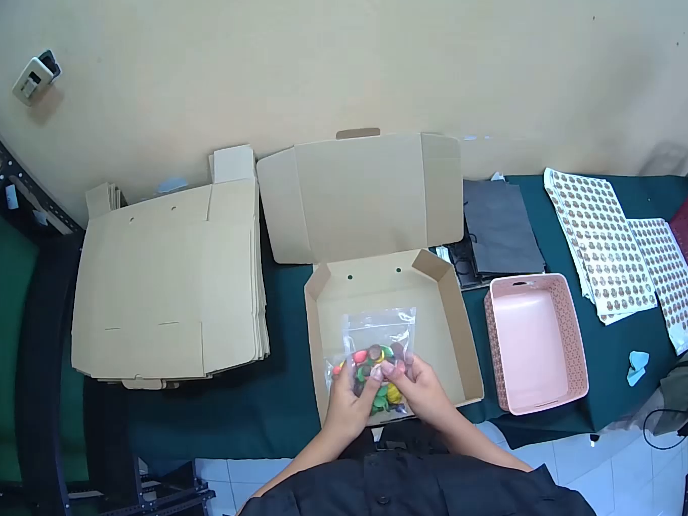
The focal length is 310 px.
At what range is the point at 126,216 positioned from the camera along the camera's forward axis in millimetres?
595

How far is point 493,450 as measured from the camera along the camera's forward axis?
324mm

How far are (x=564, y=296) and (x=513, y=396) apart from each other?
0.283 meters

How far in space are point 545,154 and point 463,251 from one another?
453mm

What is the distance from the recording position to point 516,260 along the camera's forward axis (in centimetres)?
71.1

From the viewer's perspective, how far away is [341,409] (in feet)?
1.209

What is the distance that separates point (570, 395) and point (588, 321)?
20.3 centimetres

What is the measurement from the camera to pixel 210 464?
3.634ft

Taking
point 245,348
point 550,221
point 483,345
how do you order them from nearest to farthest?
point 245,348, point 483,345, point 550,221

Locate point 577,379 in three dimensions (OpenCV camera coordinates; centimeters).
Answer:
(55.6, 29.6, 54.7)

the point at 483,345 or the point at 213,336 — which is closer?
the point at 213,336

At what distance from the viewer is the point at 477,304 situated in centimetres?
71.0

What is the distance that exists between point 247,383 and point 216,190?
42.1 cm

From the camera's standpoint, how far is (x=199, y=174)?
713 mm

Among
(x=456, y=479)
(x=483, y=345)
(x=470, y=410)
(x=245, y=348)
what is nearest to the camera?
(x=456, y=479)

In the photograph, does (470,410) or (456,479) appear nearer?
(456,479)

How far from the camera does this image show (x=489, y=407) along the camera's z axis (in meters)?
0.584

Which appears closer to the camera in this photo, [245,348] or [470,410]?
[245,348]

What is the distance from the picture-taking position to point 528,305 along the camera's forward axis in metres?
0.678

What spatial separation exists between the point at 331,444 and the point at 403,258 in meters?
0.511

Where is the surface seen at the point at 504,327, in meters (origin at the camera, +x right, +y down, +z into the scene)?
(0.378, 0.165, 0.650)

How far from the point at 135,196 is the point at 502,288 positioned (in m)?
0.986

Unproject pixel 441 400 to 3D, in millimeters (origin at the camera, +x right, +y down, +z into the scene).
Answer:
(125, 188, 363)
